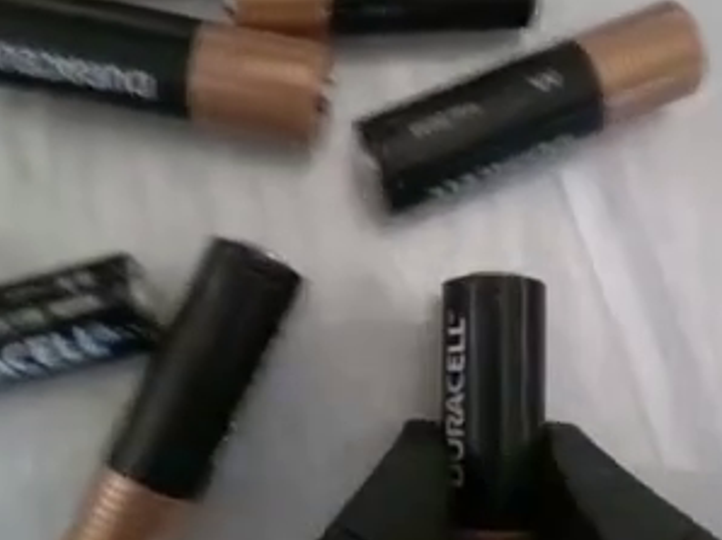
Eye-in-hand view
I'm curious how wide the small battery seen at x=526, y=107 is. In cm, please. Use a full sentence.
To fit around the small battery seen at x=526, y=107, the fingers should spread 1.2 cm.
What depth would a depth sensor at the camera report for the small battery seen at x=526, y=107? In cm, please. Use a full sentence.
The depth at the small battery seen at x=526, y=107 is 9.8 cm.
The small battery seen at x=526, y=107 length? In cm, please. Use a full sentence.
Physically, the small battery seen at x=526, y=107 is about 4.7 cm in length.
